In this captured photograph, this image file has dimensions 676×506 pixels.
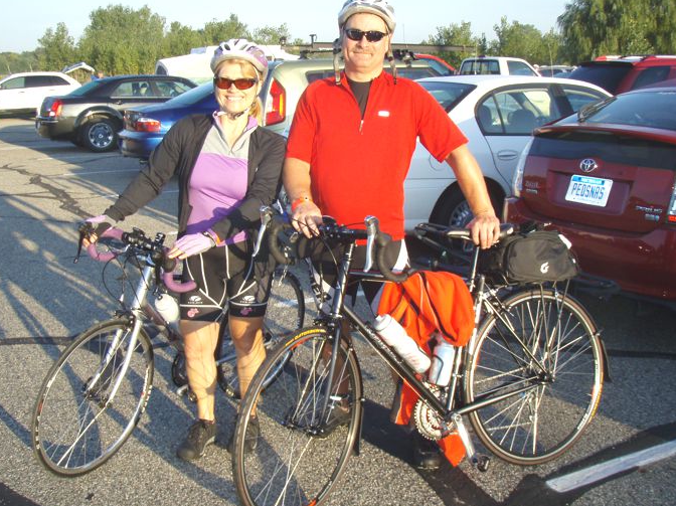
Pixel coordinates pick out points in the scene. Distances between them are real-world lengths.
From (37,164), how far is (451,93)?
966cm

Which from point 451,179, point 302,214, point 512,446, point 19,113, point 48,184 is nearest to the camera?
point 302,214

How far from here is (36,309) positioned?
17.3ft

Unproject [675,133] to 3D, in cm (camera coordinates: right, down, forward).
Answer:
(204, -73, 427)

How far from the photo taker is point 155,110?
10.9 metres

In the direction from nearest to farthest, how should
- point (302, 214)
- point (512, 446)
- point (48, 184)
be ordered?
1. point (302, 214)
2. point (512, 446)
3. point (48, 184)

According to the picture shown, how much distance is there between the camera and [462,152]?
3044mm

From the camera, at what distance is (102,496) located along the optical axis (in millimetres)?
2995

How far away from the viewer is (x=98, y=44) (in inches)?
1761

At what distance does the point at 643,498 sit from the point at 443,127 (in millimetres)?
1766

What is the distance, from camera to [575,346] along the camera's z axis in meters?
3.47

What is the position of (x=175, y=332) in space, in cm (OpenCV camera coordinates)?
(-77, 37, 330)

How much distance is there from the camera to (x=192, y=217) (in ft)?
10.5

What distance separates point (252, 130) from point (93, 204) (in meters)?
6.88

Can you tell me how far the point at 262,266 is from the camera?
3.20 m

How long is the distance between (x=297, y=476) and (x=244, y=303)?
0.80 meters

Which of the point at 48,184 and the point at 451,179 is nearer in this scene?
the point at 451,179

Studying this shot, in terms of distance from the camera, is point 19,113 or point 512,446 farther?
point 19,113

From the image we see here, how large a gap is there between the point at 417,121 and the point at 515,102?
396 centimetres

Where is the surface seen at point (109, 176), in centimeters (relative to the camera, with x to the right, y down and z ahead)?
(-395, -132, 1203)

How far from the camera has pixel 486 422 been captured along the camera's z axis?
3.36 meters

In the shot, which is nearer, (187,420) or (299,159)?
(299,159)

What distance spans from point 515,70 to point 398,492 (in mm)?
19111
